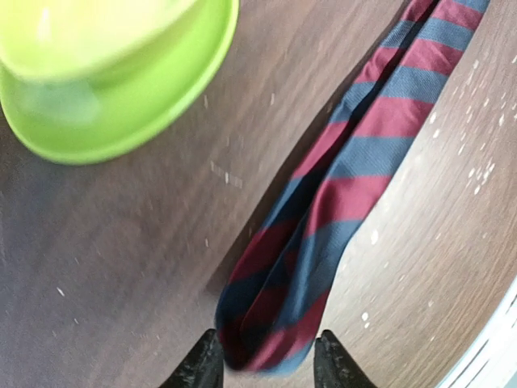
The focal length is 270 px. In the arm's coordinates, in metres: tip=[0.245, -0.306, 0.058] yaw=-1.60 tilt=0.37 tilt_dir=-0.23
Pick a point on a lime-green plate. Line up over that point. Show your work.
Lime-green plate: pixel (83, 121)
Spot straight below the gripper: (262, 299)
Gap right in the picture: about -0.095 m
Gap up in the picture: about 0.093 m
Picture right, in the arm's axes = (cos(yaw), sin(yaw)) = (cos(-1.60), sin(-1.60)) = (-0.029, -1.000)
Picture up, in the arm's axes = (-sin(yaw), cos(yaw)) = (1.000, -0.029)
Move = gap right * picture right + gap up * picture up = -0.095 * (-0.029, -1.000) + 0.093 * (1.000, -0.029) = (0.096, 0.092) m
New position = tip + move = (0.245, -0.306) + (0.096, 0.092) = (0.341, -0.214) m
Length of the move = sqrt(0.096^2 + 0.092^2) = 0.133 m
Already lined up (within 0.02 m)? 0.133 >= 0.02, so no
